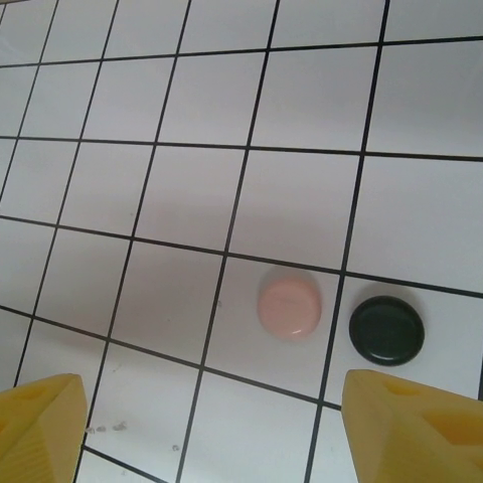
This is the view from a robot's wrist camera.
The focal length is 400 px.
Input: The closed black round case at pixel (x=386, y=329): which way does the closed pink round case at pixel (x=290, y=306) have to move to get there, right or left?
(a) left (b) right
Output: (b) right
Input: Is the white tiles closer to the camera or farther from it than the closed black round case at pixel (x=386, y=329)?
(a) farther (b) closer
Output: (a) farther
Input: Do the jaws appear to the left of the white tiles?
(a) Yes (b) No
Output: (b) No
